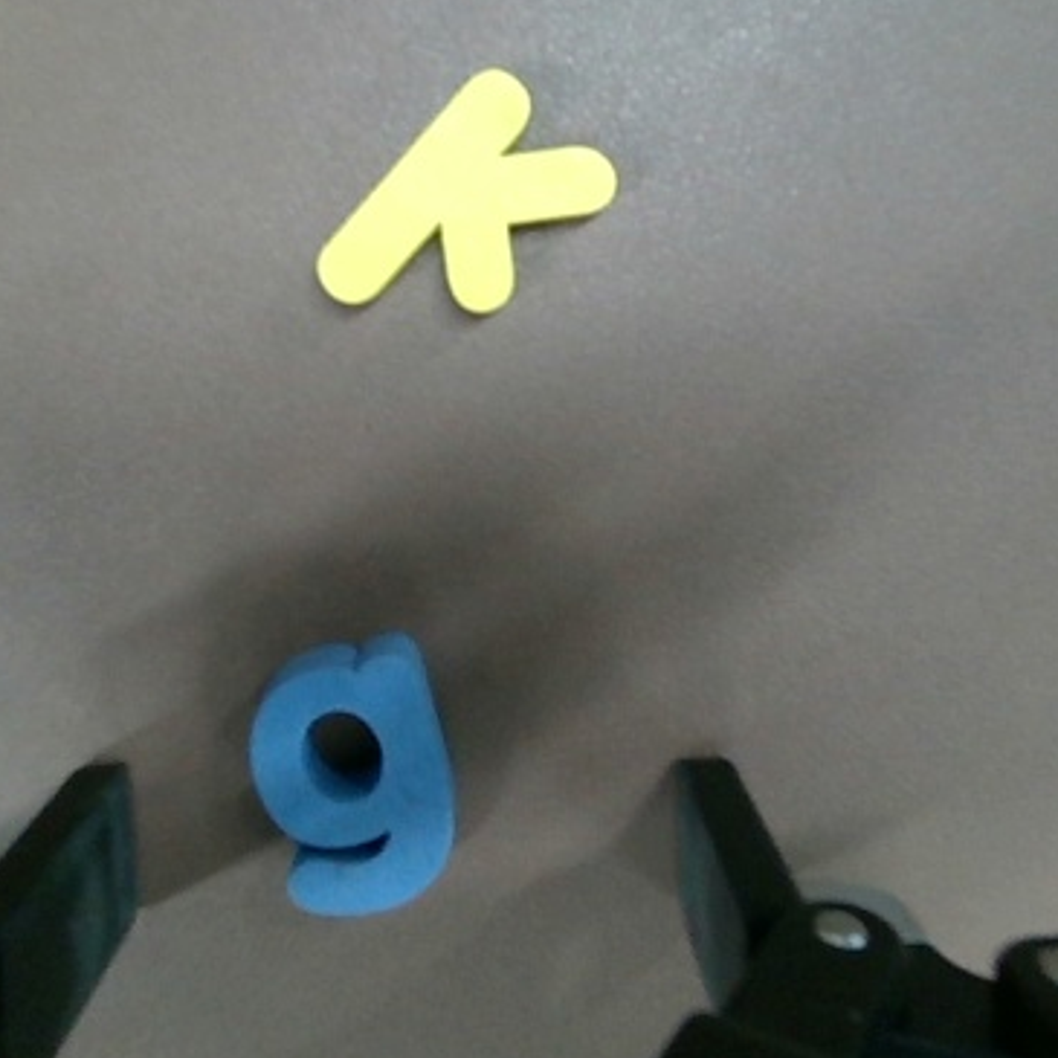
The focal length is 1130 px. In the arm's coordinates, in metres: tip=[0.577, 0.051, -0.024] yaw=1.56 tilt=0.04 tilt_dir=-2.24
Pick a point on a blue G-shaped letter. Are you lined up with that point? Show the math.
Blue G-shaped letter: pixel (372, 827)
Going straight down, the gripper lands at: (404, 789)
Offset right in the picture ≈ -0.002 m
Offset up in the picture ≈ 0.006 m, ignoring height (the point only appears below the landing spot because of the viewpoint)
Picture right, in the arm's axes = (cos(yaw), sin(yaw)) = (cos(1.56), sin(1.56)) = (0.011, 1.000)
Picture up, in the arm's axes = (-sin(yaw), cos(yaw)) = (-1.000, 0.011)
Move = offset right · picture right + offset up · picture up = -0.002 · (0.011, 1.000) + 0.006 · (-1.000, 0.011) = (-0.006, -0.002) m
Goal = tip + move = (0.577, 0.051) + (-0.006, -0.002) = (0.571, 0.049) m
Length of the move = √((-0.006)² + (-0.002)²) = 0.006 m
Lined up (within 0.02 m)? 0.006 < 0.02, so yes
